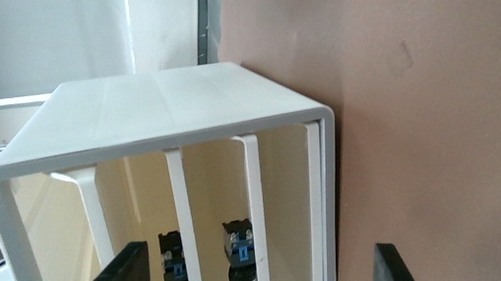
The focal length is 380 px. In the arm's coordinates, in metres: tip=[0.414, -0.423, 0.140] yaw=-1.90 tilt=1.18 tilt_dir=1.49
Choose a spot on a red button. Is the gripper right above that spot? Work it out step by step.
Red button: pixel (172, 273)
Where the gripper would land: (500, 192)
Error right in the image ≈ -0.199 m
Error up in the image ≈ -0.147 m
Image right, in the arm's axes = (cos(yaw), sin(yaw)) = (cos(-1.90), sin(-1.90)) = (-0.323, -0.946)
Image up, in the arm's axes = (-sin(yaw), cos(yaw)) = (0.946, -0.323)
Move = error right · image right + error up · image up = -0.199 · (-0.323, -0.946) + (-0.147) · (0.946, -0.323) = (-0.075, 0.236) m
Goal = tip + move = (0.414, -0.423) + (-0.075, 0.236) = (0.339, -0.187) m
Distance to move = √((-0.075)² + 0.236²) = 0.248 m
Lined up (within 0.02 m)? 0.248 ≥ 0.02, so no
